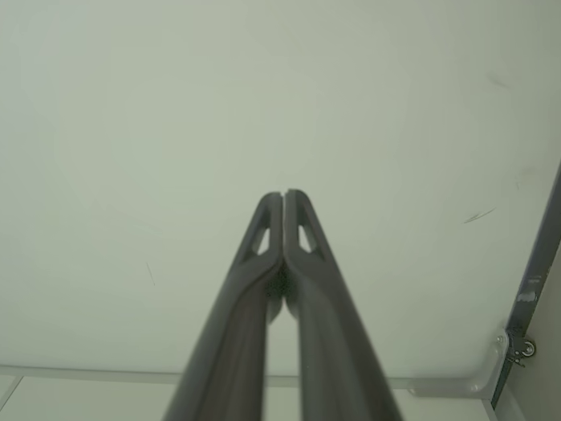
Let me know the depth of point (x=131, y=210). No need to be exact. Answer: 810 millimetres, roughly.
i need the depth for point (x=162, y=89)
No need to be exact. Answer: Its depth is about 704 millimetres.
Give the depth of point (x=77, y=38) relative to the camera. No need to be exact. Answer: Estimated at 661 millimetres.
camera to point (x=353, y=125) distance pls
No need to be exact. Answer: Roughly 736 millimetres.
